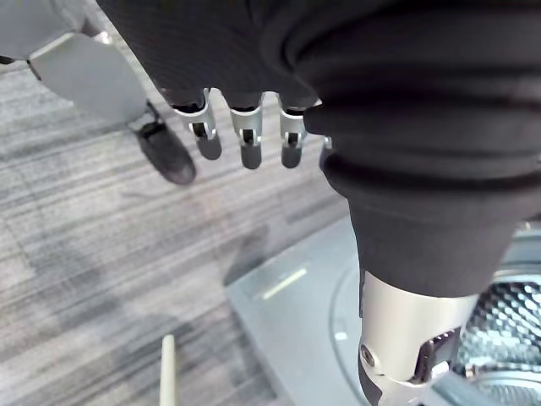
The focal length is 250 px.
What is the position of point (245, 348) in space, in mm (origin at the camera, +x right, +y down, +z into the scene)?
(-79, 342, 636)

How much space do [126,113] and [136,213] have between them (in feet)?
0.70

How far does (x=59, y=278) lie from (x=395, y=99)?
610 mm

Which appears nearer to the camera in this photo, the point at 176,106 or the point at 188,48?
the point at 188,48

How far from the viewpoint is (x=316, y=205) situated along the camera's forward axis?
0.68m

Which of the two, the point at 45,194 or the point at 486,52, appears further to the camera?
the point at 45,194

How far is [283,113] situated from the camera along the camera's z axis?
14.6 centimetres

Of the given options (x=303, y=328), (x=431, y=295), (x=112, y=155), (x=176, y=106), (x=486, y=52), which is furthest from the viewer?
(x=112, y=155)

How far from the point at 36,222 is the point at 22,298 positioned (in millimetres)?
138

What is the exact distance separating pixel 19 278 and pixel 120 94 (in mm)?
397

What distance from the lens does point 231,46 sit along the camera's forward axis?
0.07 metres

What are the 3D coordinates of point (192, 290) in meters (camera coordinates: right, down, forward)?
(-0.188, 0.175, 0.565)

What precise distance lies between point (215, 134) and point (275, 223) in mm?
473

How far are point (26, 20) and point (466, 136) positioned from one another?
22.7 centimetres

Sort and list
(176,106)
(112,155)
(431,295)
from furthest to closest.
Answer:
(112,155) → (176,106) → (431,295)

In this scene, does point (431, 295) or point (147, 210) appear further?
point (147, 210)

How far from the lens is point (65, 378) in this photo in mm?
484

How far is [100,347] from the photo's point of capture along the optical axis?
1.654 ft

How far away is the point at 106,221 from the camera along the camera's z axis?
488mm

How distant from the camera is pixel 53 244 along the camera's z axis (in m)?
0.46

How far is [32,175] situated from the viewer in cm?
43.8

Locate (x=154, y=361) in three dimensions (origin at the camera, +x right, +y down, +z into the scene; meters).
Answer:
(-0.263, 0.321, 0.548)

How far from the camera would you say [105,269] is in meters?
0.49
